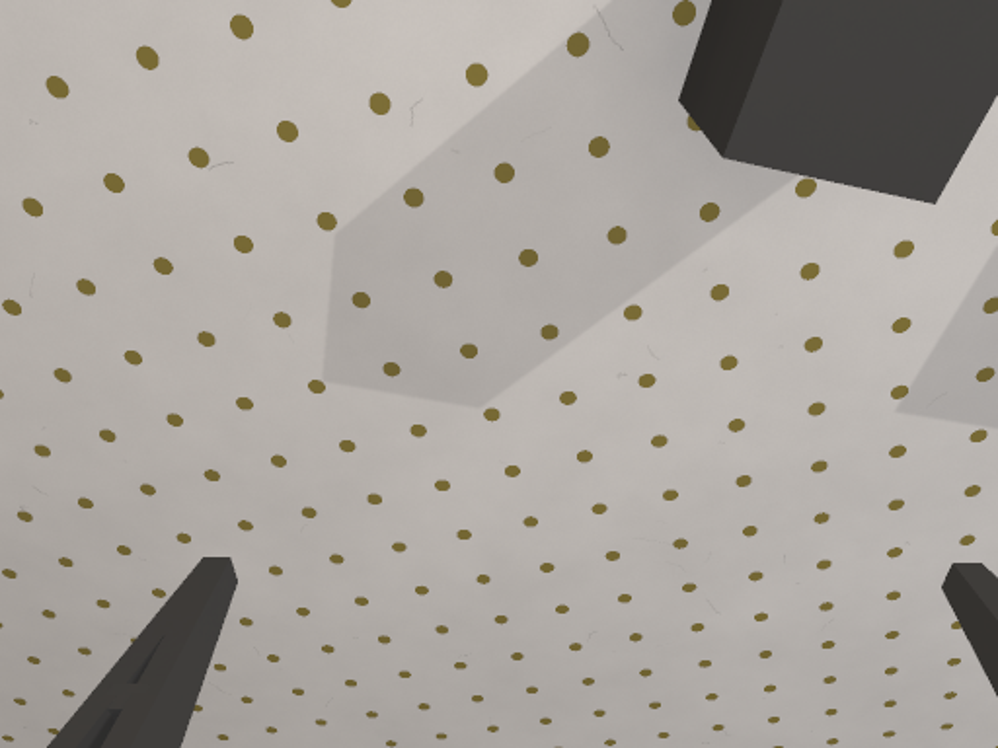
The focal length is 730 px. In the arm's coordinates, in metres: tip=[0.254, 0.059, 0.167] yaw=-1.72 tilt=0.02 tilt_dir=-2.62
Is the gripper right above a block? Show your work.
Block: at (846, 88)
Going straight down, the gripper lands at: (548, 235)
Offset right in the image ≈ 0.058 m
Offset up in the image ≈ 0.052 m
Image right, in the arm's axes = (cos(yaw), sin(yaw)) = (cos(-1.72), sin(-1.72)) = (-0.149, -0.989)
Image up, in the arm's axes = (-sin(yaw), cos(yaw)) = (0.989, -0.149)
Move = offset right * image right + offset up * image up = 0.058 * (-0.149, -0.989) + 0.052 * (0.989, -0.149) = (0.043, -0.065) m
Target = tip + move = (0.254, 0.059) + (0.043, -0.065) = (0.297, -0.006) m
Length of the move = sqrt(0.043^2 + (-0.065)^2) = 0.078 m
Lined up (within 0.02 m)? 0.078 >= 0.02, so no
